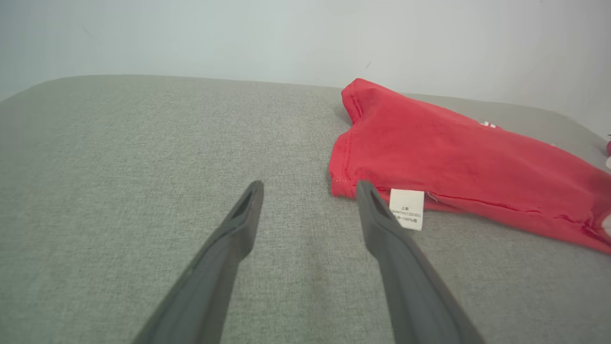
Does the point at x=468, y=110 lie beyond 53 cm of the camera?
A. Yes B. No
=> B.
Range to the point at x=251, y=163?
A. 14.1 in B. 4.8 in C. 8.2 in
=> C.
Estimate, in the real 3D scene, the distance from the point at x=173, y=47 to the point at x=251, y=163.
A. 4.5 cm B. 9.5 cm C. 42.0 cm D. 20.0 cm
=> C.
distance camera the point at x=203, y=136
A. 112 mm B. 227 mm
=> B.
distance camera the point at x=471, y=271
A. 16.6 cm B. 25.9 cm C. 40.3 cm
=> A.
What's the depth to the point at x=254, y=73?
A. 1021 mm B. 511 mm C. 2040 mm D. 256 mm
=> B.
